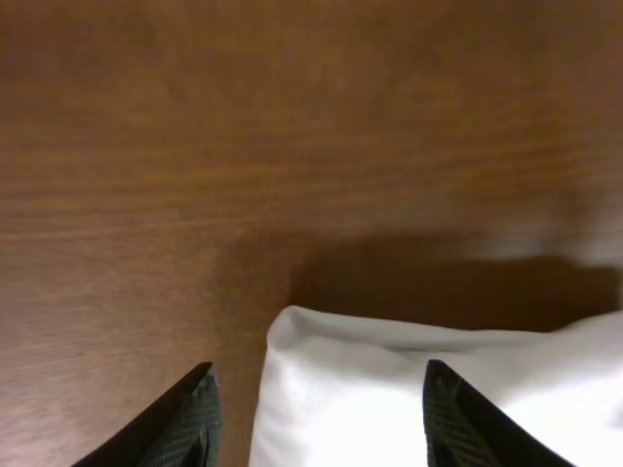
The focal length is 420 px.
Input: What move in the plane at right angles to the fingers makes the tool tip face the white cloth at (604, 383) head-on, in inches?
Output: Right by 5.1 inches, then down by 2.9 inches
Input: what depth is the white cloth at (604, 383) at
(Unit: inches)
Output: 7.6 inches
